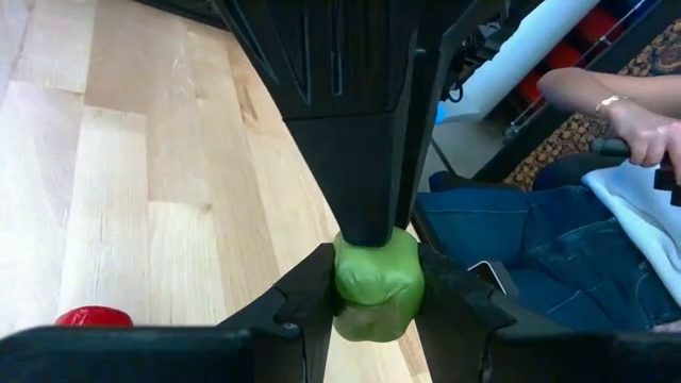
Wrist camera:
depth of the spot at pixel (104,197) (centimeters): 25
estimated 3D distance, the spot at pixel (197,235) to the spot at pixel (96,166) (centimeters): 9
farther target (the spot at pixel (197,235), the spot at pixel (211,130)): spot at pixel (211,130)
